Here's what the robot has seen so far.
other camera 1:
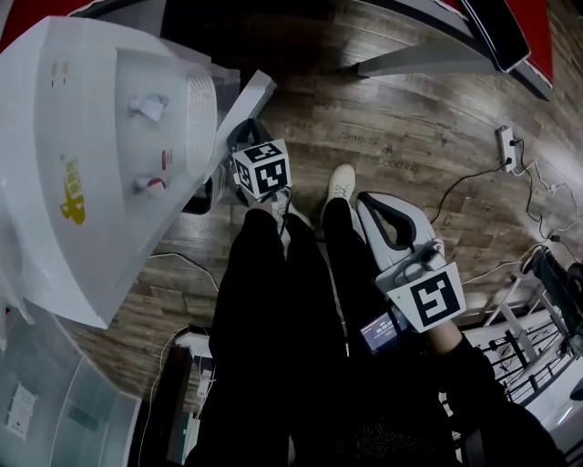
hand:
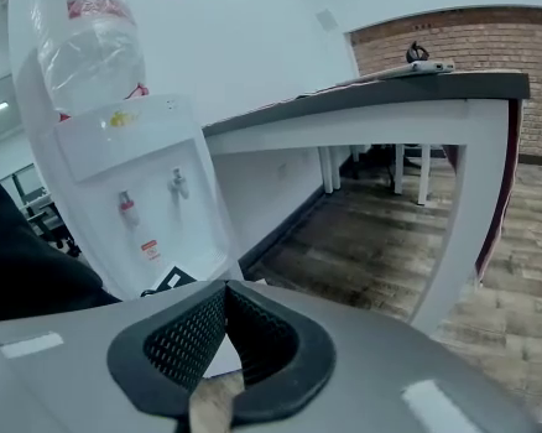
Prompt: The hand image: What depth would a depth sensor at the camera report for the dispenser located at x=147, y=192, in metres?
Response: 0.302 m

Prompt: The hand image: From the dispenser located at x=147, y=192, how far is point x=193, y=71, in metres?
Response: 0.554 m

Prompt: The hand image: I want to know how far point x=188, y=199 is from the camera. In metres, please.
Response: 0.376 m

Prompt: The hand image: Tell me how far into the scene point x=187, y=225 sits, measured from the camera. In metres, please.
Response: 0.393 m

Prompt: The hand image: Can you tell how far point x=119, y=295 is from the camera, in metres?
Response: 0.281 m

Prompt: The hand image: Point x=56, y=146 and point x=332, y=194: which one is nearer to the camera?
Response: Point x=56, y=146

